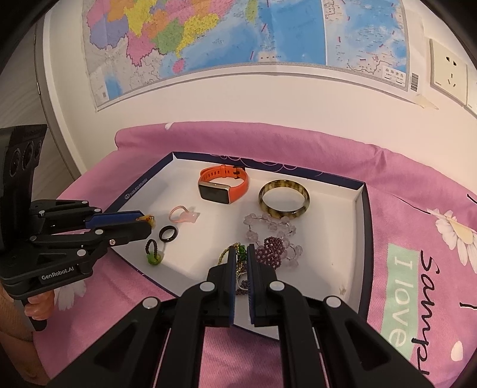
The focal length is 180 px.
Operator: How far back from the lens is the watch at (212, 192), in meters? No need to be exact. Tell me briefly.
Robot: From the lens, the watch at (212, 192) is about 0.22 meters away.
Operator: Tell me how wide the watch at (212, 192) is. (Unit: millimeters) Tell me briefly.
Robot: The true width of the watch at (212, 192) is 63 millimeters.
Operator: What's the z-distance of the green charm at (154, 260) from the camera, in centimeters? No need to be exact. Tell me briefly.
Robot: The distance from the camera to the green charm at (154, 260) is 17 centimeters.
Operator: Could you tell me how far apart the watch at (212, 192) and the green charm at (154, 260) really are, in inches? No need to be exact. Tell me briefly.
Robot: As the crow flies, the watch at (212, 192) to the green charm at (154, 260) is 4 inches.
